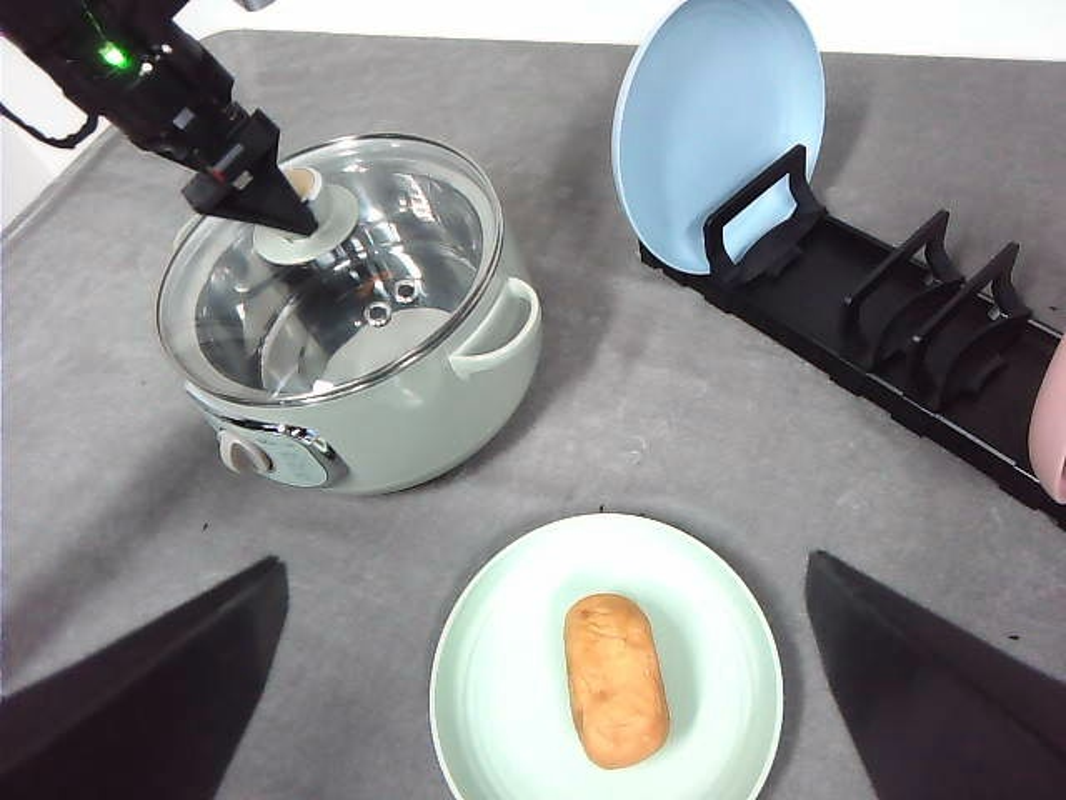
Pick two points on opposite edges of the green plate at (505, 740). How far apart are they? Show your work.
Physical size ~ 19.8 cm
Edges: (435, 656), (777, 656)
Apparent size = 777 - 435 = 342 px
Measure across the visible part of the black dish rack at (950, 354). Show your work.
Physical size ~ 12.0 cm
Edges: (850, 390), (943, 242)
Apparent size = sqrt((943 - 850)**2 + (390 - 242)**2) = 175 px
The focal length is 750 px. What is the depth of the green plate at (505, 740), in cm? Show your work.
Distance from the camera = focal length * physical size / apparent size = 750 * 19.8 / 342 = 43.4 cm
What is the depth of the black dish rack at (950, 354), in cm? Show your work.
Distance from the camera = focal length * physical size / apparent size = 750 * 12.0 / 175 = 51.4 cm
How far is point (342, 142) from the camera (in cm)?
56.9
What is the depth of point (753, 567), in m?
0.471
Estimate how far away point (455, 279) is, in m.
0.595
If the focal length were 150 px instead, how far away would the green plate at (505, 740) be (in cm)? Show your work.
Distance from the camera = focal length * physical size / apparent size = 150 * 19.8 / 342 = 8.7 cm
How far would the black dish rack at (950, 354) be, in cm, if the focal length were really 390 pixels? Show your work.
Distance from the camera = focal length * physical size / apparent size = 390 * 12.0 / 175 = 26.7 cm
